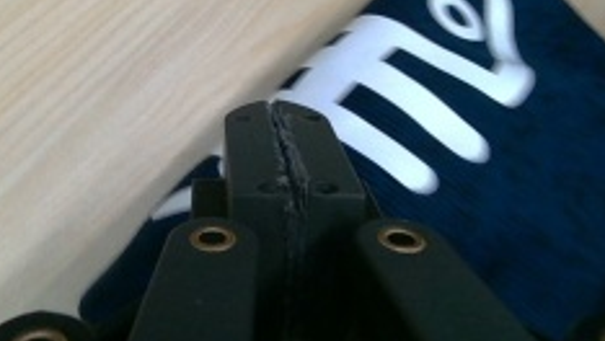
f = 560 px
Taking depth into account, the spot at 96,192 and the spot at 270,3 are 11.1 centimetres apart.
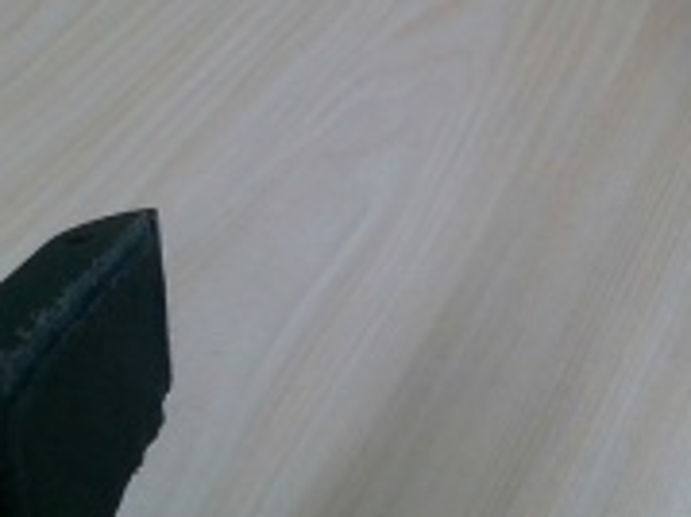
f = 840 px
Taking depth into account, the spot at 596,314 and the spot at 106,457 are 17.6 centimetres apart.
